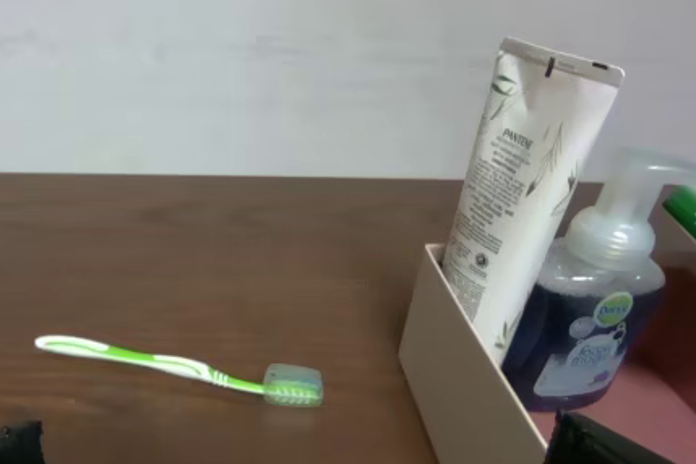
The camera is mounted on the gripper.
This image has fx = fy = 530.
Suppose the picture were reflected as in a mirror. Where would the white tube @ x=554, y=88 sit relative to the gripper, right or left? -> left
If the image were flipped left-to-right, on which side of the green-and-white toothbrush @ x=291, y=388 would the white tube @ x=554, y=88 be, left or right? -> left
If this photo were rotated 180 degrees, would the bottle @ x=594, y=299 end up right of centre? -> no
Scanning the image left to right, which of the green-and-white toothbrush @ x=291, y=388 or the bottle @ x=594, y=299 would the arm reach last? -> the bottle
